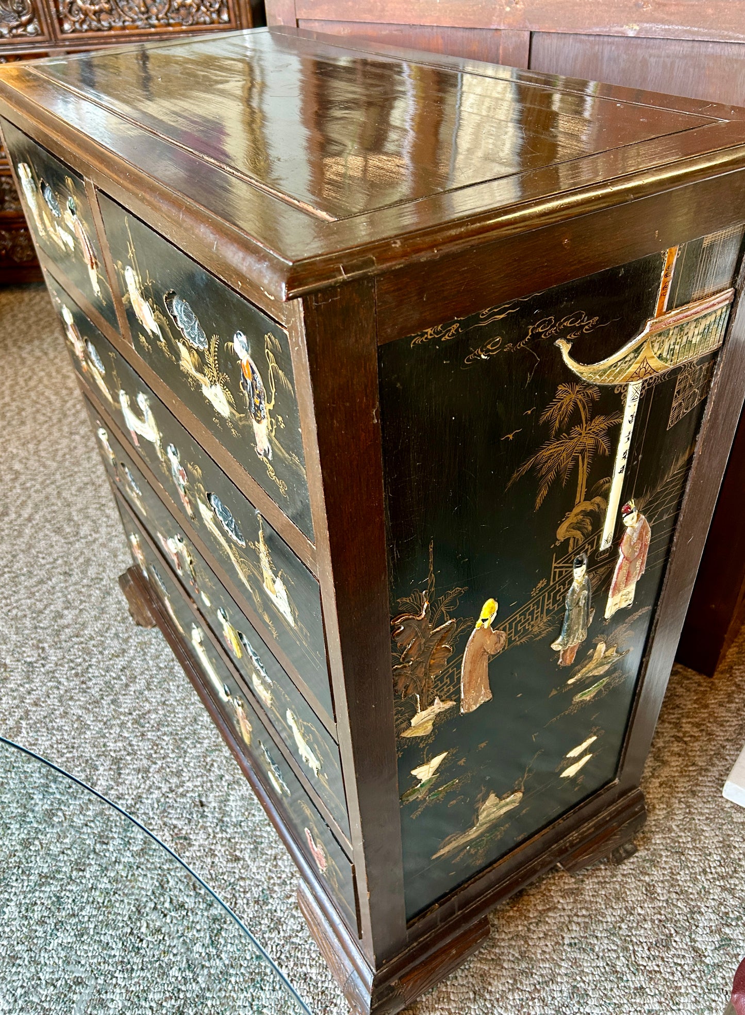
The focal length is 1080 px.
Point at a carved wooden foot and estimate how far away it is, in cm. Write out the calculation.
Location: (609, 836)
Edges: (567, 872), (645, 806)
Size in the image = sqrt((645 - 567)**2 + (872 - 806)**2) = 102 px
Real size ~ 12.0 cm
Distance = focal length * real size / size in the image = 1080 * 12.0 / 102 = 127.1 cm
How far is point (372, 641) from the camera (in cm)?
81.8
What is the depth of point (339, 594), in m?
0.773
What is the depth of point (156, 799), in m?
1.424
